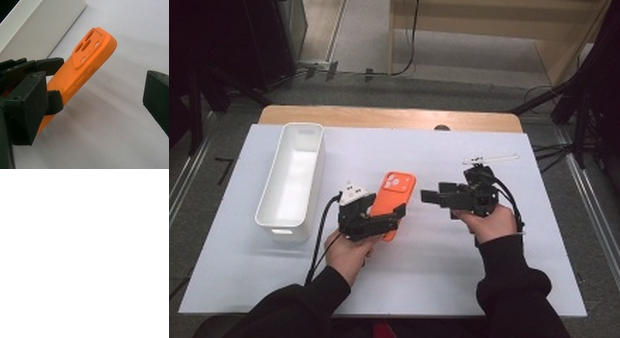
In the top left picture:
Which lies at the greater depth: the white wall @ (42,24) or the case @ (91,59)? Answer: The white wall.
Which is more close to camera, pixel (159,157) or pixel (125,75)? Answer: Pixel (159,157).
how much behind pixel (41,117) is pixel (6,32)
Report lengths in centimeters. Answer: 27.9 cm.
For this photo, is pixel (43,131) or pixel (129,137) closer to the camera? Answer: Pixel (129,137).
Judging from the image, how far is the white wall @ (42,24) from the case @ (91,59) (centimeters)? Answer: 23.4 cm.
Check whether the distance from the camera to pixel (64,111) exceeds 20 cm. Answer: Yes.
